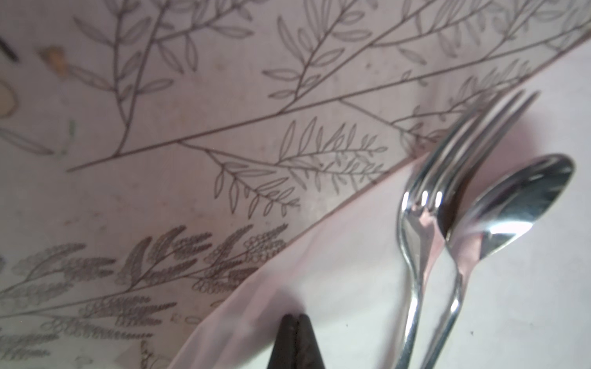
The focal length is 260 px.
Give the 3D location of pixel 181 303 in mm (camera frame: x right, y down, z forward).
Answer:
(-36, 35, 84)

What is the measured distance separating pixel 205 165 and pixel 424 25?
0.067 meters

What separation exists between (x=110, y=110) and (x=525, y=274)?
0.158 meters

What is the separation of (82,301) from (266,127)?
7.1 cm

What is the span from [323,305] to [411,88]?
0.239 ft

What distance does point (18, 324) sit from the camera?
75 mm

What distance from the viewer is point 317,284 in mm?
91

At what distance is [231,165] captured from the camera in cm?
7.1

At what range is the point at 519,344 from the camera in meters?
0.132

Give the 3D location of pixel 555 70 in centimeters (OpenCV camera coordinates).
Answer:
(8.1, -3.3, 8.1)

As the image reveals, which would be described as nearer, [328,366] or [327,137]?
[327,137]

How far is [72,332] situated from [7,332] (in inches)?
0.62

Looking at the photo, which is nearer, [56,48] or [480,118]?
[56,48]

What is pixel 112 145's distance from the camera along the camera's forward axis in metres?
0.063

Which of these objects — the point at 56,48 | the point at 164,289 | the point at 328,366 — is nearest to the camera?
the point at 56,48

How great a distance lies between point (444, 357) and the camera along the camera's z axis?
0.400ft

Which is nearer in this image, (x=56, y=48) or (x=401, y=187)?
(x=56, y=48)

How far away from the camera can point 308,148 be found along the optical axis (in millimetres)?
74

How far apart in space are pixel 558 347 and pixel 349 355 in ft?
0.418

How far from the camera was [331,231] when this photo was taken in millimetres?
85

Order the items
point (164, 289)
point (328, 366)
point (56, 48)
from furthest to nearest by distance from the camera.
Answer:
point (328, 366) → point (164, 289) → point (56, 48)

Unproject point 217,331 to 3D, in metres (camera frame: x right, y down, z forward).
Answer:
(-0.026, 0.046, 0.090)

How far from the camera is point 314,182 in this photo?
78mm
